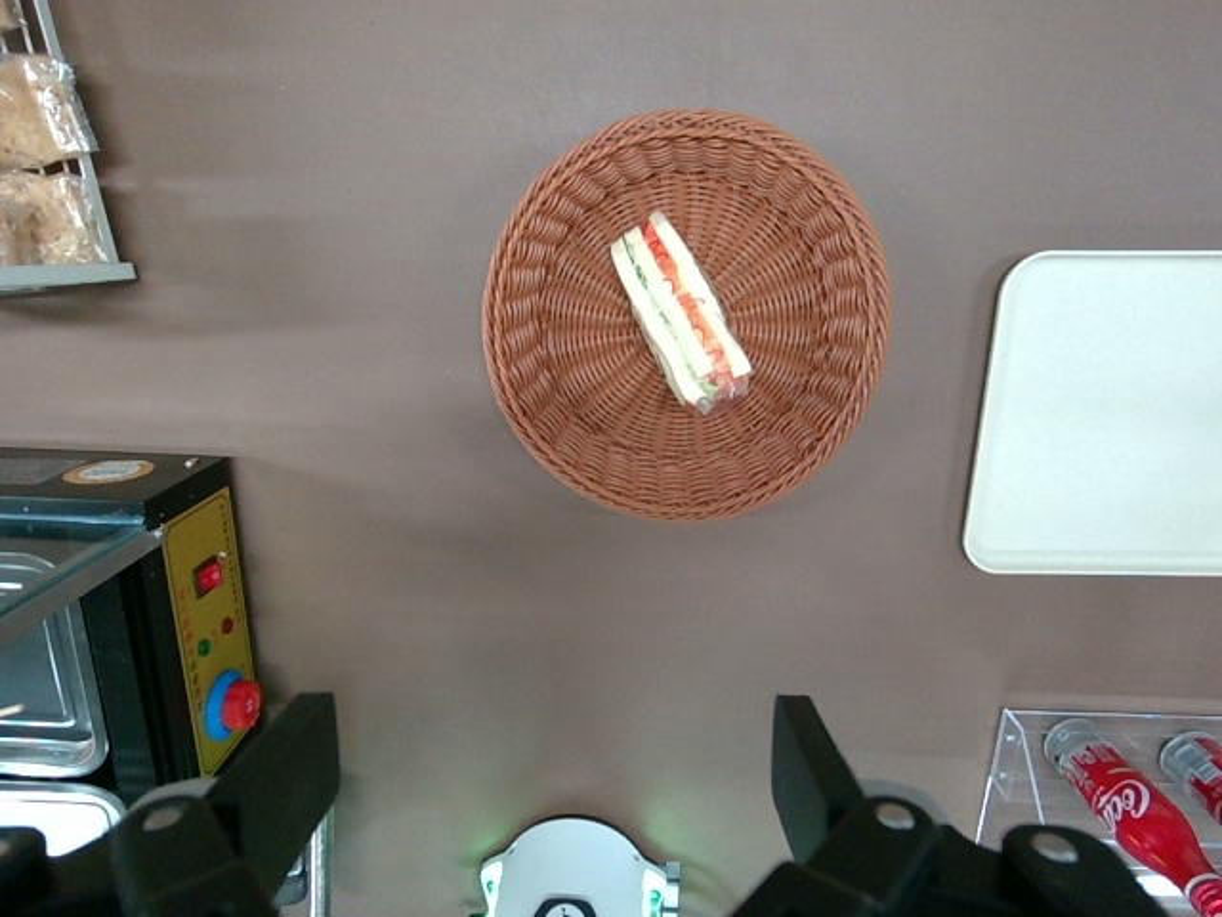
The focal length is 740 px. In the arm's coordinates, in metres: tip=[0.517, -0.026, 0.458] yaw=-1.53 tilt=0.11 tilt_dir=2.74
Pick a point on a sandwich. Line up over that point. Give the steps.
Sandwich: pixel (682, 314)
Going straight down, the gripper lands at: (625, 385)
Offset right in the image ≈ 0.041 m
Offset up in the image ≈ 0.061 m
Image right, in the arm's axes = (cos(yaw), sin(yaw)) = (cos(-1.53), sin(-1.53)) = (0.041, -0.999)
Image up, in the arm's axes = (-sin(yaw), cos(yaw)) = (0.999, 0.041)
Move = offset right × image right + offset up × image up = 0.041 × (0.041, -0.999) + 0.061 × (0.999, 0.041) = (0.063, -0.038) m
Goal = tip + move = (0.517, -0.026) + (0.063, -0.038) = (0.580, -0.064) m
Length of the move = √(0.063² + (-0.038)²) = 0.074 m
Lined up before moving (within 0.02 m)? 0.074 ≥ 0.02, so no
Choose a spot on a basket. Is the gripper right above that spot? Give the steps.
Basket: pixel (556, 404)
Going straight down, the gripper lands at: (625, 385)
Offset right in the image ≈ -0.055 m
Offset up in the image ≈ -0.014 m
Image right, in the arm's axes = (cos(yaw), sin(yaw)) = (cos(-1.53), sin(-1.53)) = (0.041, -0.999)
Image up, in the arm's axes = (-sin(yaw), cos(yaw)) = (0.999, 0.041)
Move = offset right × image right + offset up × image up = -0.055 × (0.041, -0.999) + (-0.014) × (0.999, 0.041) = (-0.016, 0.054) m
Goal = tip + move = (0.517, -0.026) + (-0.016, 0.054) = (0.501, 0.028) m
Length of the move = √((-0.016)² + 0.054²) = 0.056 m
Lined up (within 0.02 m)? 0.056 ≥ 0.02, so no
